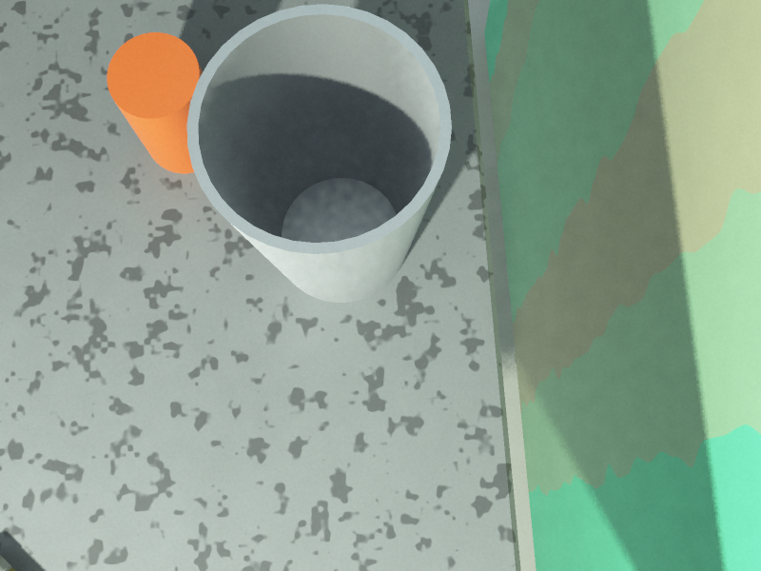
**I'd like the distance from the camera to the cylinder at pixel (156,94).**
Looks like 34.3 centimetres.

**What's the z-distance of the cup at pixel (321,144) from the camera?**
The camera is 36.1 centimetres from the cup at pixel (321,144).

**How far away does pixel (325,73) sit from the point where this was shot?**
Maybe 31.7 centimetres.

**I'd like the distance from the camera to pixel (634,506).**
Maybe 69.7 centimetres.

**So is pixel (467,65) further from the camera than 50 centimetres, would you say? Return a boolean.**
false

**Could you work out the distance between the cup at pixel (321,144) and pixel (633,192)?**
I'd say 33.2 centimetres.

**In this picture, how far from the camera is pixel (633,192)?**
Maybe 64.4 centimetres.

